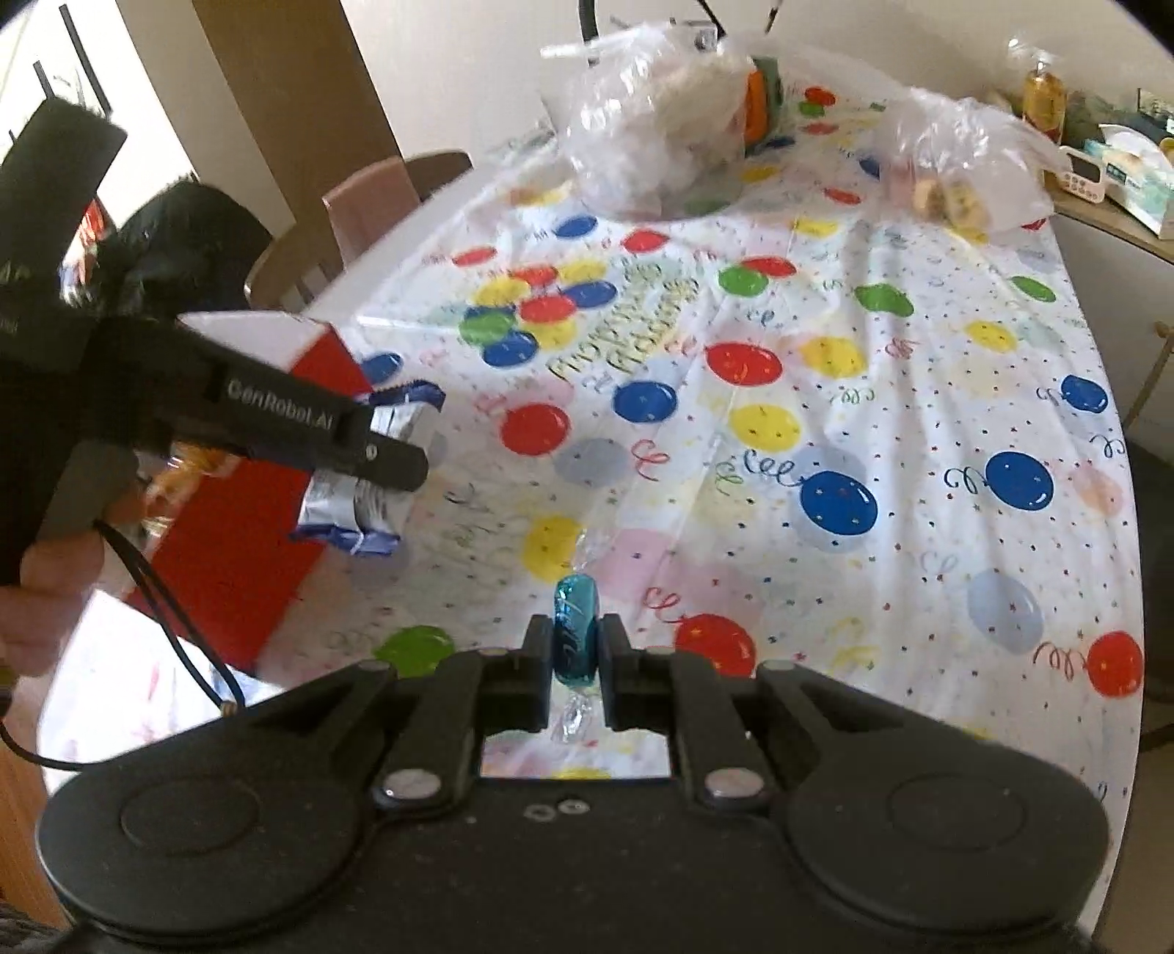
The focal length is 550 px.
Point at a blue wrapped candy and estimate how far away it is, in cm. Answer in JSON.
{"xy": [574, 624], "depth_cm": 12.6}
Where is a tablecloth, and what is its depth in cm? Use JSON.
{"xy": [881, 412], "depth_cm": 30.0}
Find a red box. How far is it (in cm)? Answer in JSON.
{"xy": [243, 558], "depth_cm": 27.9}
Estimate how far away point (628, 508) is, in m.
0.303
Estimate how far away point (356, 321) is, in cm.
50.0
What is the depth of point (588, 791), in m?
0.058
